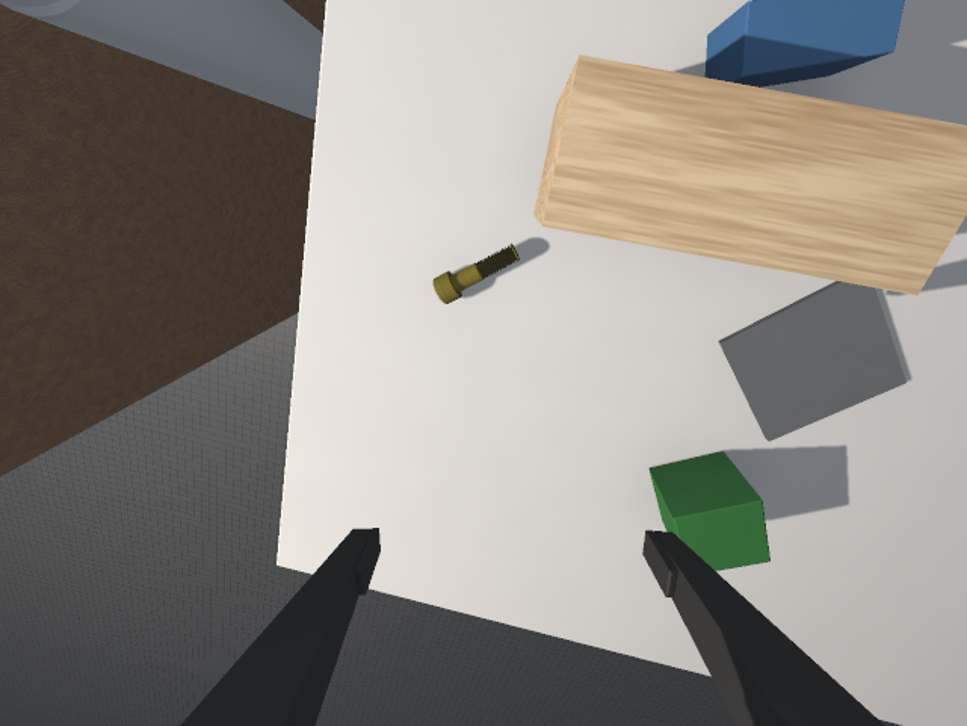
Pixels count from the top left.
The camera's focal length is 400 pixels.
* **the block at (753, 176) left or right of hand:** right
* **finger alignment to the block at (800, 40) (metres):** 0.129 right / 0.175 up
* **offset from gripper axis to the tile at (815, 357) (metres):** 0.210 right / 0.020 up
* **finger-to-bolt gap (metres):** 0.167
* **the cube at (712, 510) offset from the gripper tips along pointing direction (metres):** 0.119
